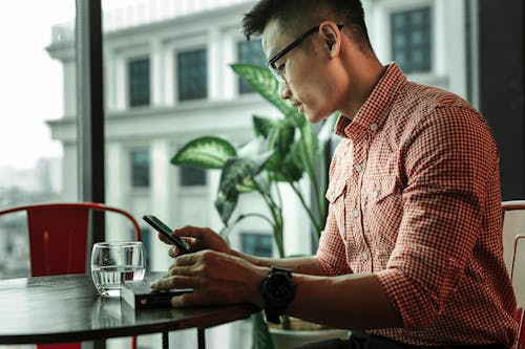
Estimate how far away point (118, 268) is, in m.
1.376
